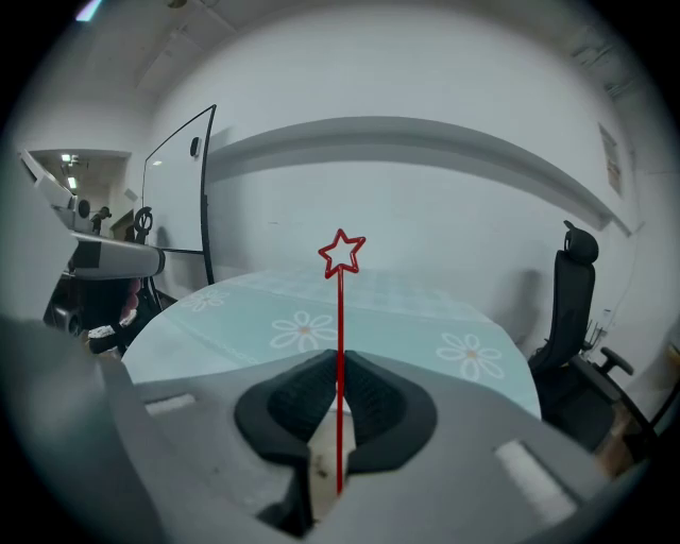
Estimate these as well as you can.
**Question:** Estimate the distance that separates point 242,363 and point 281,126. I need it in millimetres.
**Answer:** 982 mm

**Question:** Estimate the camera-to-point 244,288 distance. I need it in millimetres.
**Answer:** 540 mm

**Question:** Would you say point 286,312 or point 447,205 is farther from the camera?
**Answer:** point 447,205

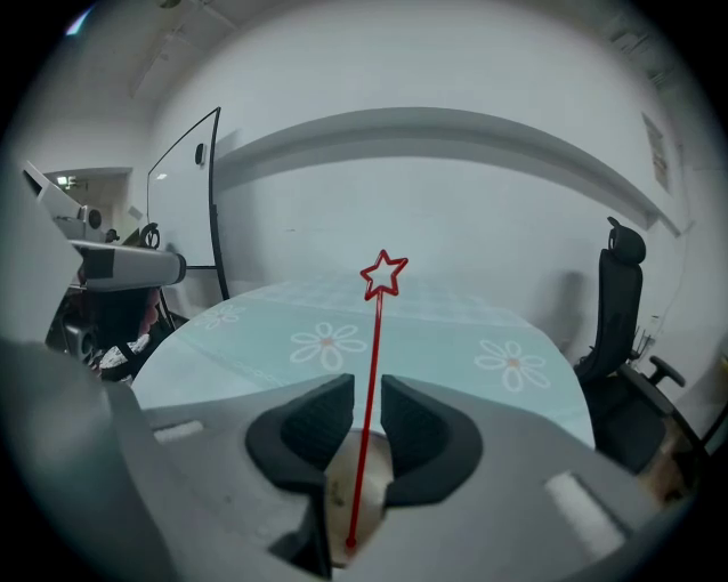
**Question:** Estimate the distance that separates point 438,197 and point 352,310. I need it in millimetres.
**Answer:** 648 mm

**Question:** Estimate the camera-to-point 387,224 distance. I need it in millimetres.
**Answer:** 788 mm

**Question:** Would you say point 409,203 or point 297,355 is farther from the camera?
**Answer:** point 409,203

